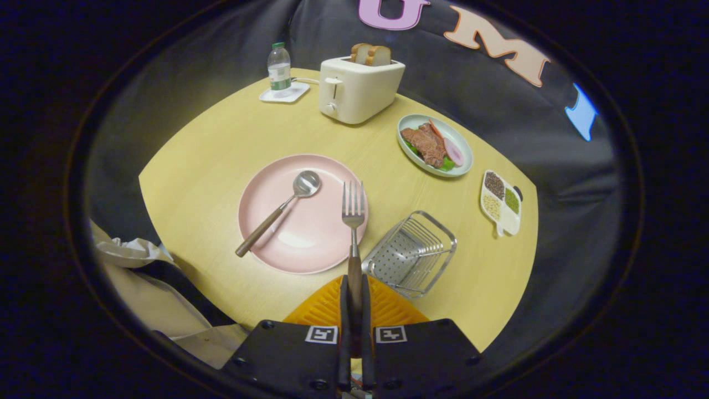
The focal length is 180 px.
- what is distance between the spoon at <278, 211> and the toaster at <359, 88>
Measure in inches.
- Roughly 11.7 in.
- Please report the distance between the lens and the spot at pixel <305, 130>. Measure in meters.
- Looks like 0.369 m.
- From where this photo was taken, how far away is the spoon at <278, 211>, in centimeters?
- Somewhere near 27.0 cm.
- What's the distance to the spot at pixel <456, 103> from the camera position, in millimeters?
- About 477 mm from the camera.
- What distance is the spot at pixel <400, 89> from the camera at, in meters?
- 0.555 m or so.
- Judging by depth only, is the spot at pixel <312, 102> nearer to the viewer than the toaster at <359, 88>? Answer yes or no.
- no
